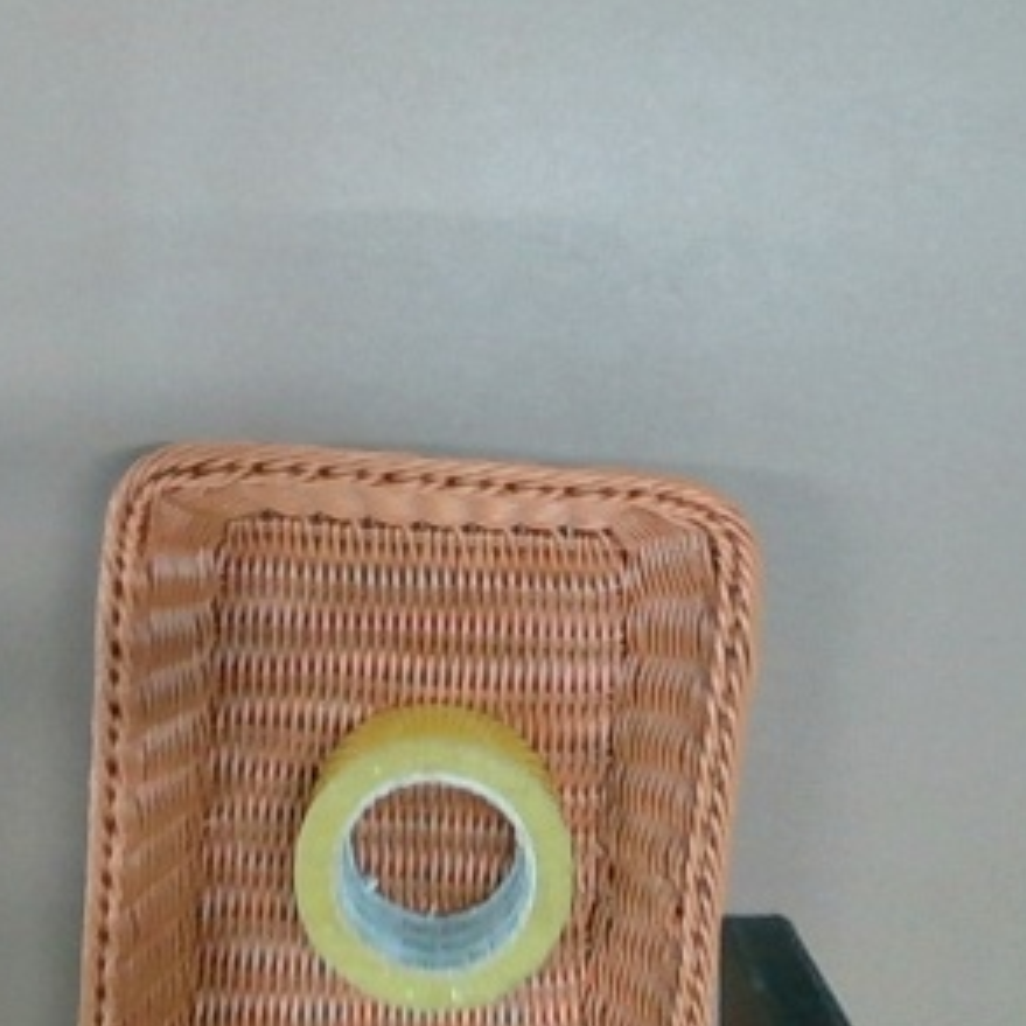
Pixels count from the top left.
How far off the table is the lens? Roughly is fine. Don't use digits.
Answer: Five hundred fifty-eight millimetres
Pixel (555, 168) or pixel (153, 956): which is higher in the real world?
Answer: Pixel (153, 956)
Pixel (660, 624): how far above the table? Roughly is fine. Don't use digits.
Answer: Twenty-three millimetres
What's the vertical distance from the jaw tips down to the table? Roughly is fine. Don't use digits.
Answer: Four hundred two millimetres
